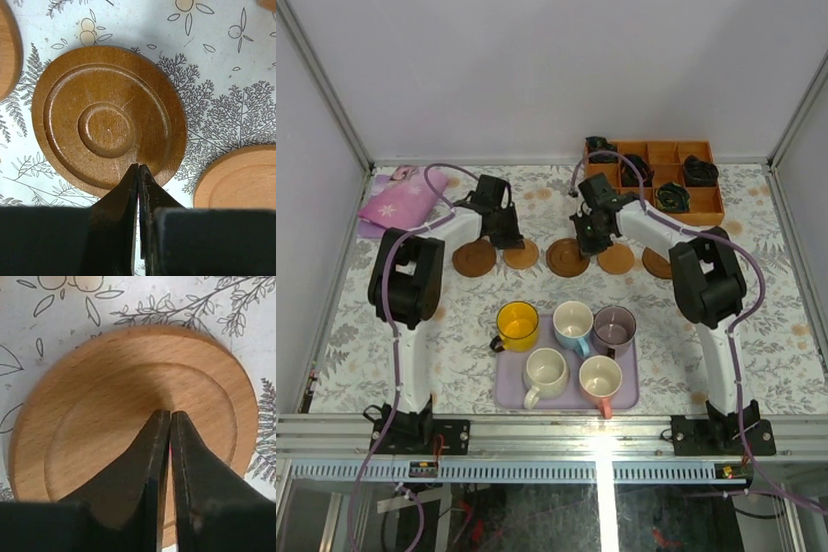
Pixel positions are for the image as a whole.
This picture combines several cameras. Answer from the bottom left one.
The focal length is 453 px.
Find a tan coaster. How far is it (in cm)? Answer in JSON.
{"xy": [133, 413], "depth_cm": 14.9}
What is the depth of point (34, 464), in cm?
14.0
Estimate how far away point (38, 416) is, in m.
0.135
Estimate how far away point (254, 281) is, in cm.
15.6
